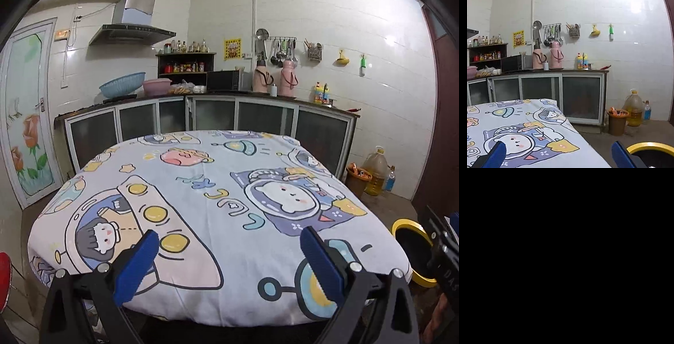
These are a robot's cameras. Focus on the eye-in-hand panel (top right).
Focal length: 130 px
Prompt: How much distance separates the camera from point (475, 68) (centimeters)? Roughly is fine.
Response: It's roughly 171 cm from the lens.

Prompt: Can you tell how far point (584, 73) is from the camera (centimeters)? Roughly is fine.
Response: Around 143 cm.

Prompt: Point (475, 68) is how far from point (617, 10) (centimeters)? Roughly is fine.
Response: Somewhere around 241 cm.

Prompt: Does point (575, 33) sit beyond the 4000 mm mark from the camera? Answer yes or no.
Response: No

